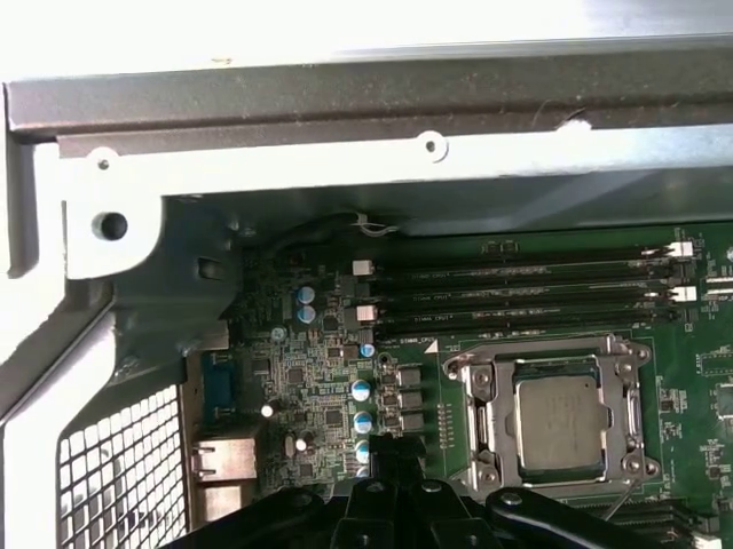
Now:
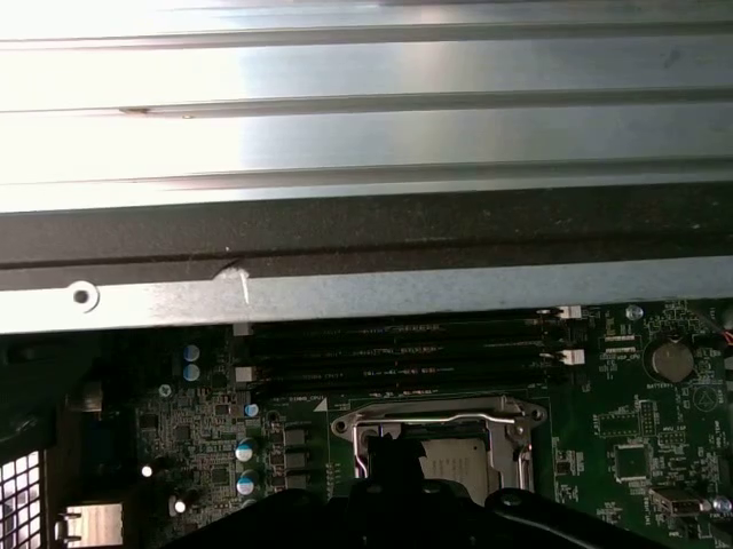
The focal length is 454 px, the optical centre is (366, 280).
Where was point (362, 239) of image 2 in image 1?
[705, 89]
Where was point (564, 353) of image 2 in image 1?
[675, 291]
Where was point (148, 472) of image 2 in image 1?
[268, 412]
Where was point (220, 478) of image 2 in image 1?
[333, 420]
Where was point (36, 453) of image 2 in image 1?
[174, 387]
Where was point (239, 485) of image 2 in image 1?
[357, 424]
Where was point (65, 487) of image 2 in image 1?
[194, 424]
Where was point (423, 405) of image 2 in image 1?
[531, 345]
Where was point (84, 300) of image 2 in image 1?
[433, 150]
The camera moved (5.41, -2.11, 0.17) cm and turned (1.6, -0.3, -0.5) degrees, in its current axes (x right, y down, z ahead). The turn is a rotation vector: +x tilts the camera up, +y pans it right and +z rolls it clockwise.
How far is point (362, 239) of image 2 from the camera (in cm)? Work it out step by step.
In image 1: (705, 89)
Lens distortion: small
Corrected for the turn = (705, 89) rotated by (-1.6, 0.3, 0.5) degrees = (706, 106)
Shift in x = 706 - 362 = 344 px
Pixels from centre = 706 - 366 = 340 px
Depth = (focal length * move right - pixels from centre * move ahead) / shift = (454 * 5.41 - 340 * 0.17) / 344 = (2456.14 - 57.8) / 344 = 2398.34 / 344 = 7.0 cm
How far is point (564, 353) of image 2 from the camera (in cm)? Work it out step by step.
In image 1: (675, 291)
Lens distortion: small
Corrected for the turn = (675, 291) rotated by (-1.6, 0.3, 0.5) degrees = (679, 306)
Shift in x = 679 - 564 = 115 px
Pixels from centre = 679 - 366 = 313 px
Depth = (focal length * move right - pixels from centre * move ahead) / shift = (454 * 5.41 - 313 * 0.17) / 115 = (2456.14 - 53.21) / 115 = 2402.93 / 115 = 20.9 cm
